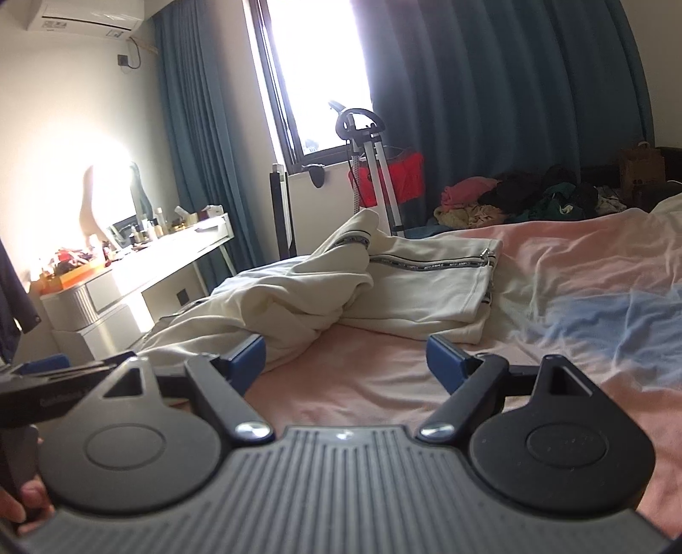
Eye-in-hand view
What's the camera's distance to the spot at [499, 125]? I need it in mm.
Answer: 1398 millimeters.
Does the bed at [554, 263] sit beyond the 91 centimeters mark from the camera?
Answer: No.
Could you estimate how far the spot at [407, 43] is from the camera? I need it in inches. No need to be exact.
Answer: 55 inches.
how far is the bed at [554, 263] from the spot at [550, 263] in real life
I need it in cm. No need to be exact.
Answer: 1 centimeter.
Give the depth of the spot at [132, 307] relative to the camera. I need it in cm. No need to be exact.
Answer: 112 centimeters.
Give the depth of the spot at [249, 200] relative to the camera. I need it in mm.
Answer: 1983 millimeters.
